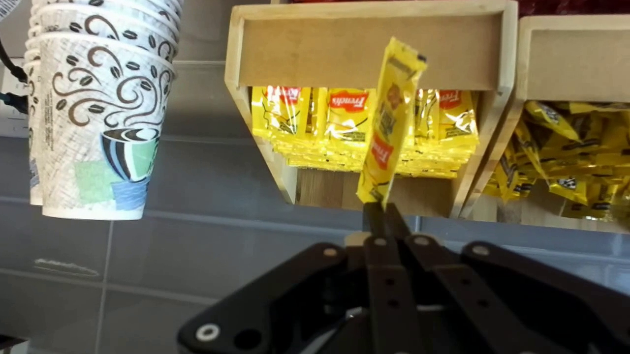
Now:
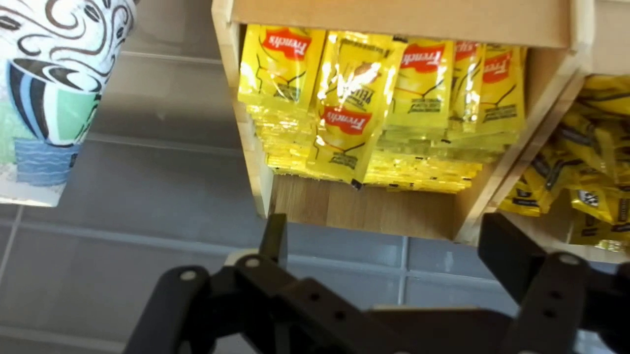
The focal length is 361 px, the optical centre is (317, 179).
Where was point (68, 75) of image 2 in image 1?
[136, 134]
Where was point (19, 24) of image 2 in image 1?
[103, 108]
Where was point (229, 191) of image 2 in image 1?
[268, 177]
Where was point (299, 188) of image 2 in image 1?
[319, 178]
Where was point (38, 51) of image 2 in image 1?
[117, 123]
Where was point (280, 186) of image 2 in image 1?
[303, 177]
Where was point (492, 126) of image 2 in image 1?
[453, 141]
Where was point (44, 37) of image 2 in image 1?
[119, 112]
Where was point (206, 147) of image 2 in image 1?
[246, 140]
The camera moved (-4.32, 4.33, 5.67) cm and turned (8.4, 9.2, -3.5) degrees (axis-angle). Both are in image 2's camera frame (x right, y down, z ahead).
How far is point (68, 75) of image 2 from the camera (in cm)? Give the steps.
In image 1: (136, 134)
Lens distortion: small
With the camera's turn undone = (136, 134) rotated by (-8.4, -9.2, 3.5) degrees = (61, 172)
Disparity in y = 172 - 75 = 97 px
Pixels from centre = 172 - 179 = -7 px
Depth = (focal length × move down - pixels from centre × move ahead) / disparity = (361 × 4.33 - (-7) × 5.67) / 97 = (1563.13 - (-39.69)) / 97 = 1602.82 / 97 = 16.5 cm
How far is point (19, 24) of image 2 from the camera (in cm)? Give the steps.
In image 1: (103, 108)
Lens distortion: small
With the camera's turn undone = (103, 108) rotated by (-8.4, -9.2, 3.5) degrees = (26, 141)
Disparity in y = 141 - 24 = 117 px
Pixels from centre = 141 - 179 = -38 px
Depth = (focal length × move down - pixels from centre × move ahead) / disparity = (361 × 4.33 - (-38) × 5.67) / 117 = (1563.13 - (-215.46)) / 117 = 1778.59 / 117 = 15.2 cm
